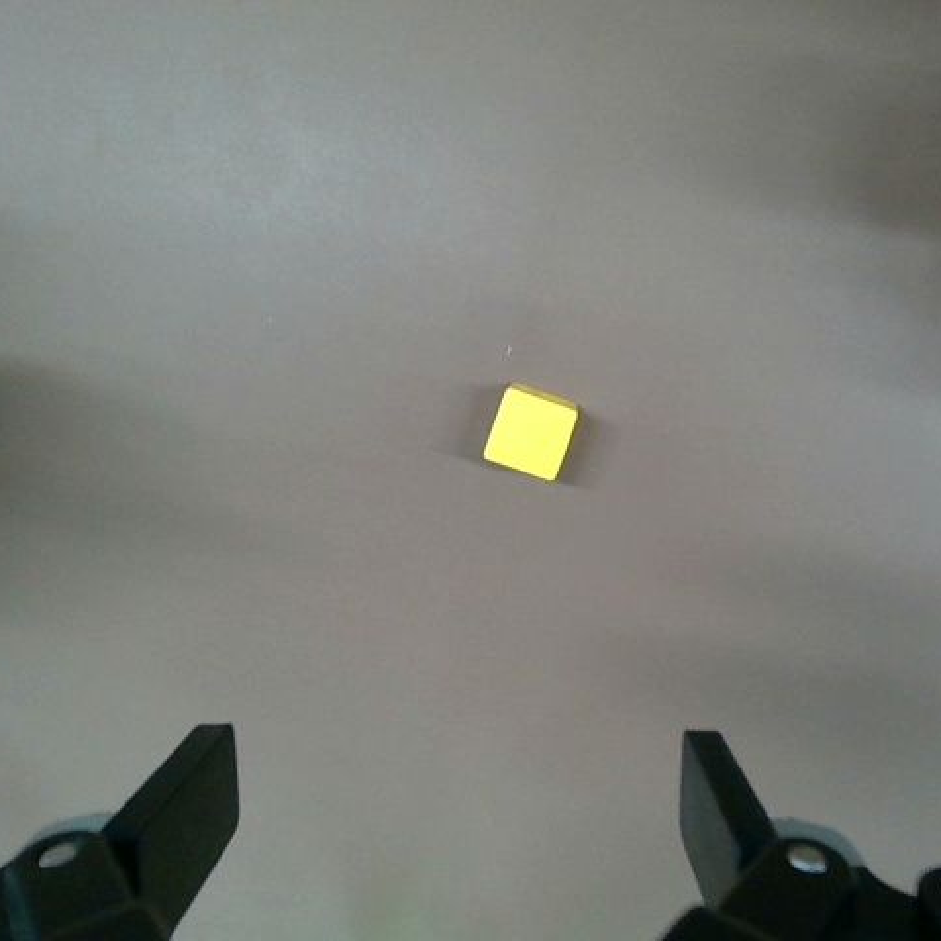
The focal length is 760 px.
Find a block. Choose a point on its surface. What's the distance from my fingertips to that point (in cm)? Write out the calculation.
Where the fingertips would meet: at (466, 749), depth ~ 16.4 cm
Block: at (536, 422), depth ~ 48.9 cm
Forward = object depth - fingertip depth = 48.9 - 16.4 = 32.5 cm
Right of the fingertips ~ 2.3 cm
Down from the fingertips ~ -9.3 cm
Total distance = sqrt(forward**2 + right**2 + down**2) = sqrt(32.5**2 + 2.3**2 + (-9.3)**2) = 33.9 cm
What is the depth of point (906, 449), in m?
0.518
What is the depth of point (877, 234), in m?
0.494
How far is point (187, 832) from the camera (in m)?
0.127
